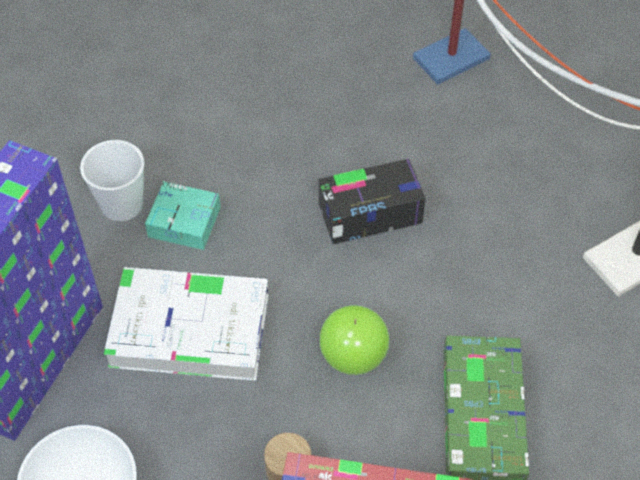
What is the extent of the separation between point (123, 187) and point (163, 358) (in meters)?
0.226

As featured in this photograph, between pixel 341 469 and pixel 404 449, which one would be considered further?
pixel 404 449

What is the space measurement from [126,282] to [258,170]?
253 millimetres

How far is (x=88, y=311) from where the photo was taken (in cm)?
137.2

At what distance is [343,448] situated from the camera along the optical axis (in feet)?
4.278

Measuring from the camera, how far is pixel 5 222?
3.663ft

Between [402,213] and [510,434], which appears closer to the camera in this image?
[510,434]

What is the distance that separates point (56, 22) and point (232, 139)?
350 millimetres

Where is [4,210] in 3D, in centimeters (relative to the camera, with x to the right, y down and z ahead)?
(-31.2, -2.9, 112.5)

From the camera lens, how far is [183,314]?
1.365m

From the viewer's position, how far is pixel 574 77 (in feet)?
4.546

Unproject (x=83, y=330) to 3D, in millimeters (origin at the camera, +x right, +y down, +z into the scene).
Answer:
(-287, 110, 1378)

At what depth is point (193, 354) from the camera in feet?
4.378

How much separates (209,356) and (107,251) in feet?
0.735

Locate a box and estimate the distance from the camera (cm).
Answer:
(371,201), 142.9 cm

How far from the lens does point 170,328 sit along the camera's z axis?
135.4cm

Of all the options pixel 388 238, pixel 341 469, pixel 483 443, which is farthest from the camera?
pixel 388 238

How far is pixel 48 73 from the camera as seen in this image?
1626mm
